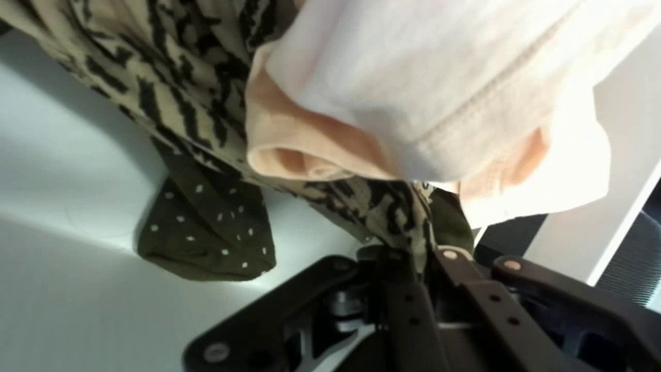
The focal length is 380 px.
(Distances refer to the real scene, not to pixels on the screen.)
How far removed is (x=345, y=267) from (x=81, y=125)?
154 millimetres

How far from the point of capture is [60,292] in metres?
0.175

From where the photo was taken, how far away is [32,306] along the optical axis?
15.9 cm

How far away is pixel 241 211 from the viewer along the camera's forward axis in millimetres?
217

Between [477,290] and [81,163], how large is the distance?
0.640ft

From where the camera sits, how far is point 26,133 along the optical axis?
7.05 inches

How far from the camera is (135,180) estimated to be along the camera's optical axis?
0.207 meters

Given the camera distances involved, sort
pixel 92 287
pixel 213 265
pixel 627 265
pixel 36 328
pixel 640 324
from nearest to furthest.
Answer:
pixel 640 324, pixel 36 328, pixel 92 287, pixel 213 265, pixel 627 265

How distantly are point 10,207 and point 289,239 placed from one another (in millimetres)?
152

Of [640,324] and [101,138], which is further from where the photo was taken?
[101,138]

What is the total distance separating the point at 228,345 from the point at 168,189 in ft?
0.475

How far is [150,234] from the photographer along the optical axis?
0.698ft

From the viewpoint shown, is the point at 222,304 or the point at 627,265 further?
the point at 627,265

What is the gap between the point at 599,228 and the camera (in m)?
0.193

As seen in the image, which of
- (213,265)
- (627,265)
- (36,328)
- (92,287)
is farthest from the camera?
(627,265)

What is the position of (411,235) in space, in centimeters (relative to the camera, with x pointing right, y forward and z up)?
(2.8, 13.5, -1.7)

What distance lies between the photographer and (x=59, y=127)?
0.183 meters

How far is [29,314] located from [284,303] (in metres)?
0.126

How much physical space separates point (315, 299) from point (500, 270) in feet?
0.202

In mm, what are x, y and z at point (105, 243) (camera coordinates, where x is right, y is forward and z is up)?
(-128, 214, -31)

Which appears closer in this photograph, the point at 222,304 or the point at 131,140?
the point at 131,140

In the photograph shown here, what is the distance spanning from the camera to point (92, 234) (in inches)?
8.25

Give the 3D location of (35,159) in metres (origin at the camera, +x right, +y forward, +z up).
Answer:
(-0.145, 0.185, 0.014)
